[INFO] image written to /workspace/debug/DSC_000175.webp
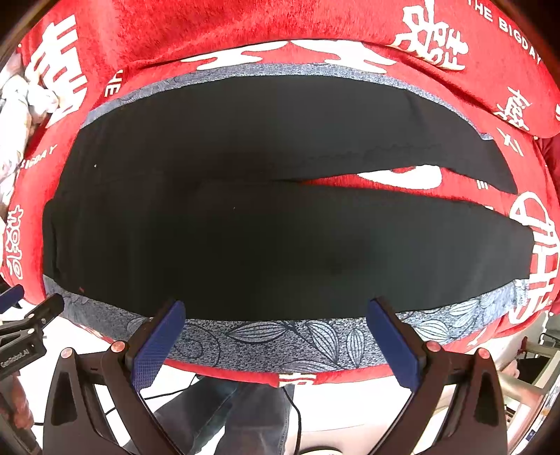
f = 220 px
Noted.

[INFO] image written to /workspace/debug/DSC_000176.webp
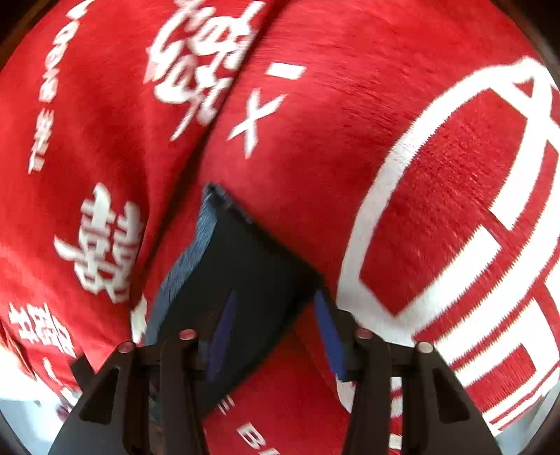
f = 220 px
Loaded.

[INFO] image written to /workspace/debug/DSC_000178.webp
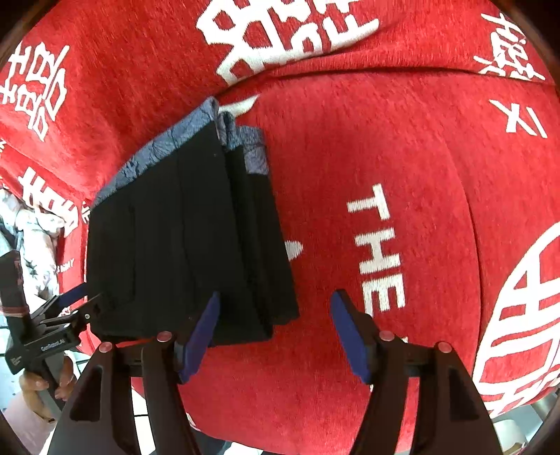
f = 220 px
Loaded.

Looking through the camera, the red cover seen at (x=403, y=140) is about 158 mm away.
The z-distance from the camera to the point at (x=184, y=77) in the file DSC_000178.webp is 176 mm.
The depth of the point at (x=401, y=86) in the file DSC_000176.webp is 91 mm.
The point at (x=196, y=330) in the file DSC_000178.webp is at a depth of 84 mm.
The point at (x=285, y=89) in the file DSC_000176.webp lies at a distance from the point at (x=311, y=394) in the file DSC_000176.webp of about 259 mm.
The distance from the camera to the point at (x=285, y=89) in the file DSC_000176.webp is 160 mm.
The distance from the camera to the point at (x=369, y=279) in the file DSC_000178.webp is 152 mm.
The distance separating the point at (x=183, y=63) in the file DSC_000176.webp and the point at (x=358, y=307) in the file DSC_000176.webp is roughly 301 mm.
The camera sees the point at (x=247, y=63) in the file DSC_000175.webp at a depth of 226 mm.
